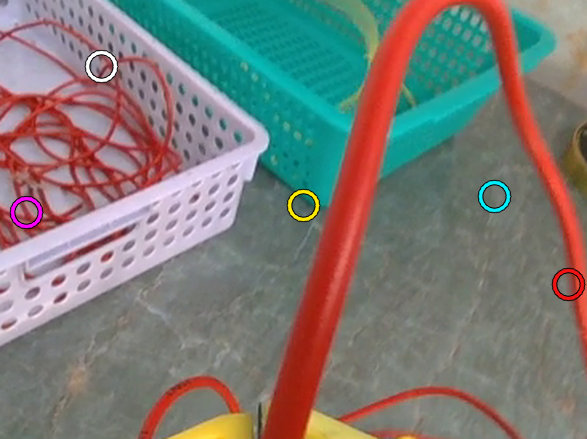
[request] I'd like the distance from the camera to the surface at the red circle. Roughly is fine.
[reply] 0.46 m
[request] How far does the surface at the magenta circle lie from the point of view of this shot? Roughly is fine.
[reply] 0.39 m
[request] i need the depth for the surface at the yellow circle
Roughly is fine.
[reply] 0.46 m
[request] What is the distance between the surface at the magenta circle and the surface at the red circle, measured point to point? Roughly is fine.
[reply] 0.38 m
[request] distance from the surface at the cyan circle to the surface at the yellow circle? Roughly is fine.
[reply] 0.16 m
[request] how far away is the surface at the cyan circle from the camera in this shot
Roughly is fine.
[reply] 0.52 m
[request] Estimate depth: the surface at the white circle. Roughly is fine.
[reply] 0.48 m
